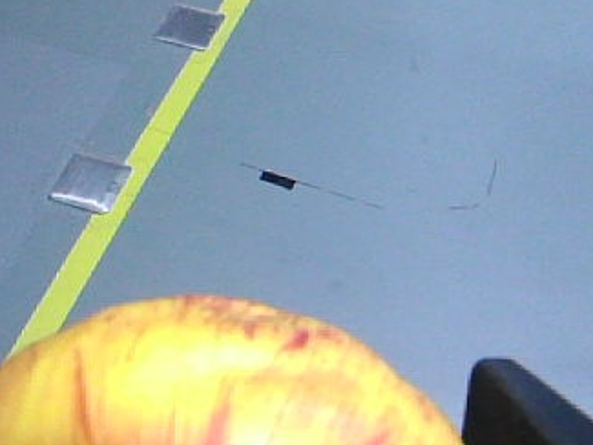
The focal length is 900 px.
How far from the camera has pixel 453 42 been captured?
178.8 centimetres

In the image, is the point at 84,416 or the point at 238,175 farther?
the point at 238,175

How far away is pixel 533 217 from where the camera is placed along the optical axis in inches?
60.54

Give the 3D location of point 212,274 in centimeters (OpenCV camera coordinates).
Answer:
(-13.8, 8.6, 147.1)

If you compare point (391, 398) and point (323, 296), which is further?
point (323, 296)

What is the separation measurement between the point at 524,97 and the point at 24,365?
167.4 cm

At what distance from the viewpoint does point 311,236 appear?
151.4 centimetres

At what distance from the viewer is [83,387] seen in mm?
98

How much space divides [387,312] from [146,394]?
134.8 centimetres

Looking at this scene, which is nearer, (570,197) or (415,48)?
(570,197)

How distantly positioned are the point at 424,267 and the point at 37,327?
2.057ft

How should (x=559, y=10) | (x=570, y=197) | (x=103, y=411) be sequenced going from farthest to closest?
(x=559, y=10)
(x=570, y=197)
(x=103, y=411)

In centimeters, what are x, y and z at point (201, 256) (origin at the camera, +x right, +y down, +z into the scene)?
(-15.8, 5.7, 149.0)

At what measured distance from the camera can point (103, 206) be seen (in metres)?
1.55

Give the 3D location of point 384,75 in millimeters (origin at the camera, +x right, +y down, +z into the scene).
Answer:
(166, -281, 1735)

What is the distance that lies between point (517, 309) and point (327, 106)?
515 millimetres

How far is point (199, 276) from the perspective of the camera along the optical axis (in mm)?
1468

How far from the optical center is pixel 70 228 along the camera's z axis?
60.06 inches

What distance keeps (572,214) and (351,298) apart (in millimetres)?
402

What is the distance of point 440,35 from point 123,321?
5.788 feet

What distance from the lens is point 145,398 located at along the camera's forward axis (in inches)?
3.78

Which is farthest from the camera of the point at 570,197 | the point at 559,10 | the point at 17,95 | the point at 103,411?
the point at 559,10

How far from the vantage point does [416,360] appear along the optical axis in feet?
4.53
